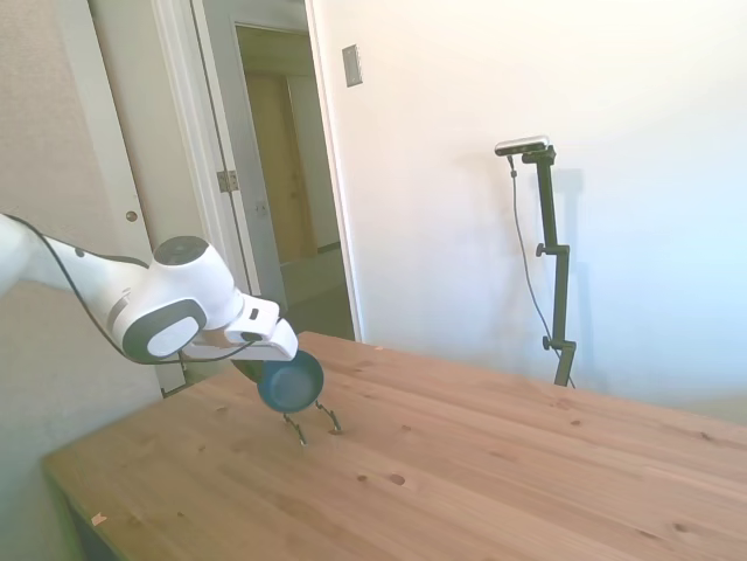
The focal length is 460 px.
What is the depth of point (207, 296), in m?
0.637
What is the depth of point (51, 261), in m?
0.573
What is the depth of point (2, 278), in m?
0.442
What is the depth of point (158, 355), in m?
0.612
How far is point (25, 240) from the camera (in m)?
0.466
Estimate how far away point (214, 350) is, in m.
0.776
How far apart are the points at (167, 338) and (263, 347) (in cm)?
17.5
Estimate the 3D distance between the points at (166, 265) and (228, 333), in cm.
14.9
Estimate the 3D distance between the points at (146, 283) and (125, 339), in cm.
7.5
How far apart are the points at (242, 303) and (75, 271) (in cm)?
22.2
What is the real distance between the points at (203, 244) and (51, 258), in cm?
17.8
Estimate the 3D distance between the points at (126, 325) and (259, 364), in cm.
29.0
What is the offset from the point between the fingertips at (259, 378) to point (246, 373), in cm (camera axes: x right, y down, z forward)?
-1.5, -1.6, -3.3
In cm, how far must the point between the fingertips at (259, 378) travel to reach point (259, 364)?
5.0
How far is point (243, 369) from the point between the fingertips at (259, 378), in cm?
5.2
